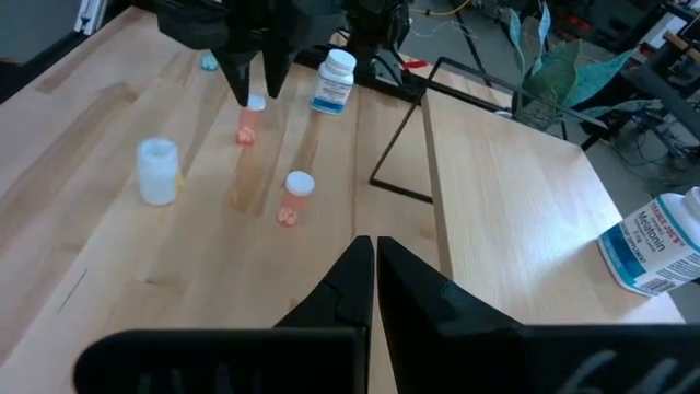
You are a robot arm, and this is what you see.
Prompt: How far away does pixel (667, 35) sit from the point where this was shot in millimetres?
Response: 2917 mm

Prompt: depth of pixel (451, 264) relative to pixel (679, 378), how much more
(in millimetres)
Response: 180 mm

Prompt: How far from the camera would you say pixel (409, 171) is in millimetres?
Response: 504 mm

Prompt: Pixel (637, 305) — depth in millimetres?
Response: 250 mm

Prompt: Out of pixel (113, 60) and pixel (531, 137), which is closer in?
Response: pixel (531, 137)

